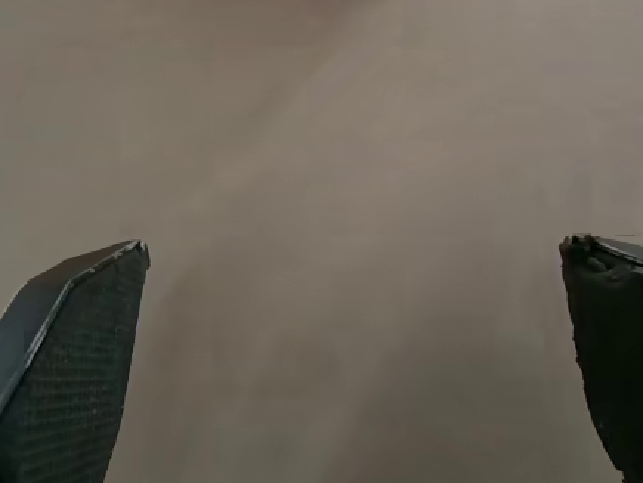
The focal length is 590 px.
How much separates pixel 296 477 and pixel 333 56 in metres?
0.12

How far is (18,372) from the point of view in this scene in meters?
0.06

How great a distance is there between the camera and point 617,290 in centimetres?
8.2

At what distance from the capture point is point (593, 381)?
0.09 m

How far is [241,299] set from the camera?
10.7 cm

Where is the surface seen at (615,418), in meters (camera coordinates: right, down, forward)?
(0.040, 0.024, 0.082)

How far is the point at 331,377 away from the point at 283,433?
0.01 metres

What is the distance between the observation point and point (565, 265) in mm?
97

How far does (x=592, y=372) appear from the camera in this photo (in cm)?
8.9

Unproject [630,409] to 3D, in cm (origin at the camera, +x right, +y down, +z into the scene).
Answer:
(4.1, 2.2, 7.9)

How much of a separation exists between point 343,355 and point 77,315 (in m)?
0.04

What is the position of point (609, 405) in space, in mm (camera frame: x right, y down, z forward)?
(40, 23, 83)

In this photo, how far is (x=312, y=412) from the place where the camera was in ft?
0.30

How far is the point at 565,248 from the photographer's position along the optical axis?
0.10m

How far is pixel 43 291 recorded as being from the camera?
0.236 ft
